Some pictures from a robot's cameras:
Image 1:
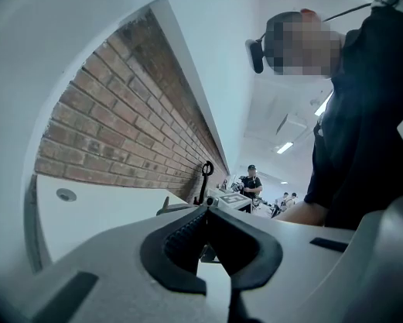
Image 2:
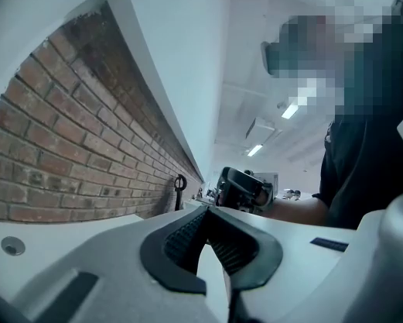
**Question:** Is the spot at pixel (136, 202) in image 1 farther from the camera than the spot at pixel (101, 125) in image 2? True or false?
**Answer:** True

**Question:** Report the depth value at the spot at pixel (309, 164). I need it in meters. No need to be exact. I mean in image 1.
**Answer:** 3.63

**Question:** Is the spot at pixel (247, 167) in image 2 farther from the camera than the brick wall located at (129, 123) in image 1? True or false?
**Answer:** True

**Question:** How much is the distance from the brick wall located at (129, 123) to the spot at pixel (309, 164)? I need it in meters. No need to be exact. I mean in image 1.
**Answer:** 5.61

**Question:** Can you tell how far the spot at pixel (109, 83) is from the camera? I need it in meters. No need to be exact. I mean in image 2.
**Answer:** 0.32

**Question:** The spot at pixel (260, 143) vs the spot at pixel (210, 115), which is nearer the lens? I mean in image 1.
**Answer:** spot at pixel (210, 115)

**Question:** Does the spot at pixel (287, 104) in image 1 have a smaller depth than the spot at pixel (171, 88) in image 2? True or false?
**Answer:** False

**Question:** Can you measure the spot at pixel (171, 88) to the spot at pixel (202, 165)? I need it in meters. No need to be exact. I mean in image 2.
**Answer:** 2.27

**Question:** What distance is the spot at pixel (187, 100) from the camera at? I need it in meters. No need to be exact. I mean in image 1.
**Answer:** 0.72

